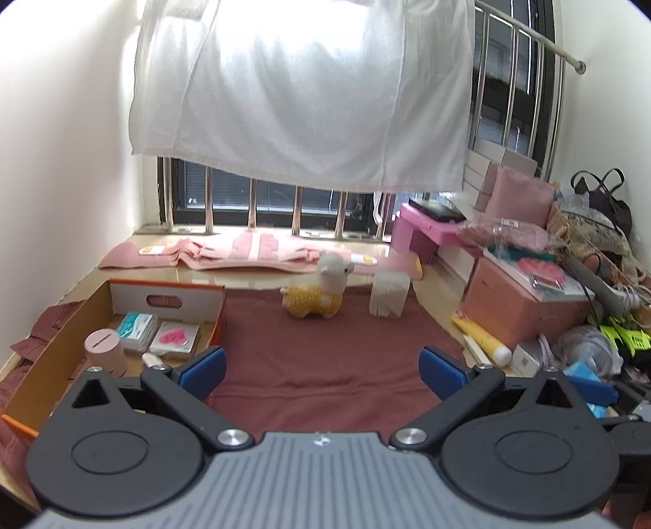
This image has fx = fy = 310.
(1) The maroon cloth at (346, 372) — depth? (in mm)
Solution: ~424 millimeters
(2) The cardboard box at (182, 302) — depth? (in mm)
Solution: ~471 millimeters
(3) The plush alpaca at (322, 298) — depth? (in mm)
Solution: ~526 millimeters
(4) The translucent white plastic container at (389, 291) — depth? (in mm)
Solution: ~544 millimeters
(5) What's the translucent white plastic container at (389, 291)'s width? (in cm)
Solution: ~6.6 centimeters
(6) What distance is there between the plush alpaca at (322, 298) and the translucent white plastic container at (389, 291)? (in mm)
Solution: ~125 millimeters
